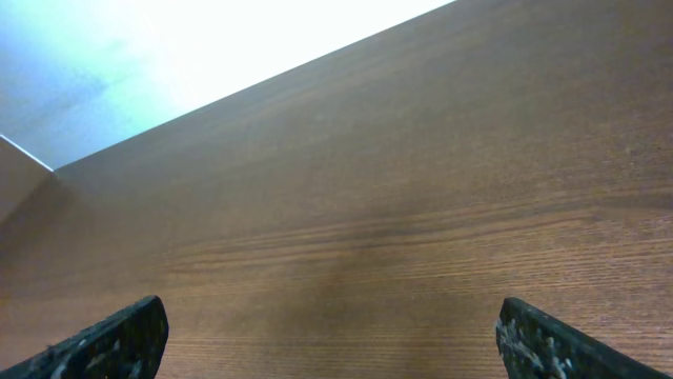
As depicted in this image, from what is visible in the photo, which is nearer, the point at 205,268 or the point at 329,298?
the point at 329,298

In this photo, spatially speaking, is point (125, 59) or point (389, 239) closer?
point (389, 239)

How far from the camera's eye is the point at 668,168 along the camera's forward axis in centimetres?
20.6

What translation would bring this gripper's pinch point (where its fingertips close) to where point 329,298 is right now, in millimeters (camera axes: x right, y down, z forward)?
(-3, 48, 161)

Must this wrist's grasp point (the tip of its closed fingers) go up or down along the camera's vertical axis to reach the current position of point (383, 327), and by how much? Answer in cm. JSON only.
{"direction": "down", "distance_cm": 5.6}

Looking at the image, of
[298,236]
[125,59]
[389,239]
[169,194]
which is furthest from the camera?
[125,59]

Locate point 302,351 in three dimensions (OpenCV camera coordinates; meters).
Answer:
(-0.022, 0.113, 0.237)

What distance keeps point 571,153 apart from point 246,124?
0.445 metres

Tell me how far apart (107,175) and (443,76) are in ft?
2.246

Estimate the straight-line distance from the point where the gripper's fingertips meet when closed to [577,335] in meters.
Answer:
0.057

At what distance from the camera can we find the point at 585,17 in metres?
0.341

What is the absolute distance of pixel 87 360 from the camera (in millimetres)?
65

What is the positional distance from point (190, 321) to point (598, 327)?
0.984 ft

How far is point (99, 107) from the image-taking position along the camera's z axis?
769 millimetres

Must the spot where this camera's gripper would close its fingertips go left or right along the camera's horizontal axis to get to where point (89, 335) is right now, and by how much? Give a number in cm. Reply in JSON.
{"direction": "left", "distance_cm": 5.0}

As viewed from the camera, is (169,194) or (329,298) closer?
(329,298)

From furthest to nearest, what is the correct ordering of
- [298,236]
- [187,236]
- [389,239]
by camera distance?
[187,236], [298,236], [389,239]

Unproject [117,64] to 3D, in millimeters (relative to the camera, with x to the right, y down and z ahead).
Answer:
(-432, -247, 675)

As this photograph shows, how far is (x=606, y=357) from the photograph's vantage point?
6.2 cm

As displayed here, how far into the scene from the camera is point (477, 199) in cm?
25.4

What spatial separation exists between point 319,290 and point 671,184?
0.770 feet

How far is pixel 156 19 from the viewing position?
59.5cm

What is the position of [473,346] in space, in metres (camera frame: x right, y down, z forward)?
(0.079, 0.089, 0.190)

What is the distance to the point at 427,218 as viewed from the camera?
0.867ft

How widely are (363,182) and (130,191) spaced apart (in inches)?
18.07

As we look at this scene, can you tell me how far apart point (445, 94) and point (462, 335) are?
0.252m

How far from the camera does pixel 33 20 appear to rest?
0.630 metres
